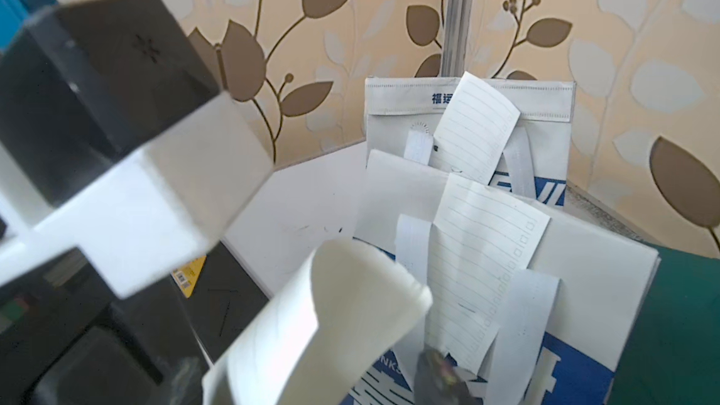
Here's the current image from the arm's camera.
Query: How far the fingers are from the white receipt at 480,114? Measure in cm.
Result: I estimate 35.6 centimeters.
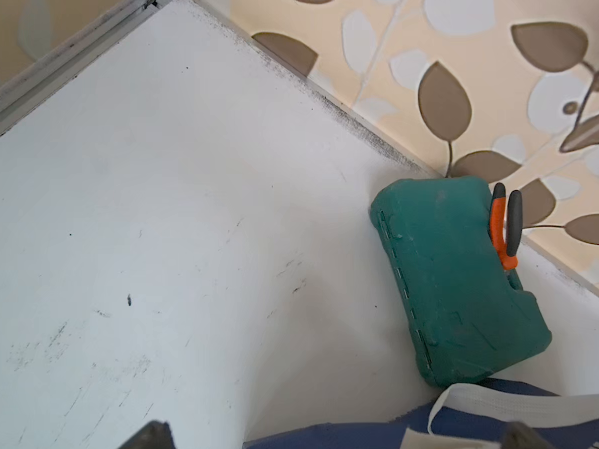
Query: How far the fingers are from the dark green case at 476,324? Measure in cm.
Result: I estimate 34.6 centimeters.
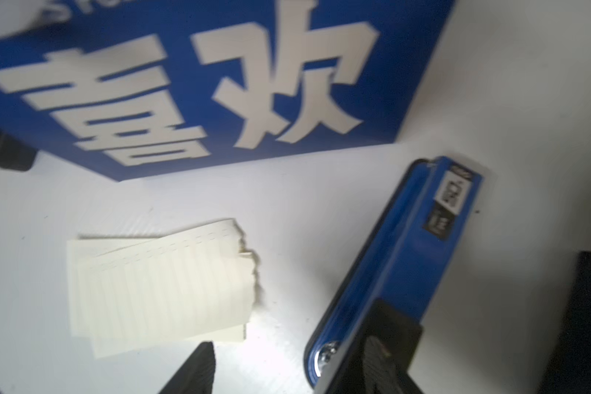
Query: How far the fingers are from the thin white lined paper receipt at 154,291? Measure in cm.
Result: I estimate 13.7 centimeters.
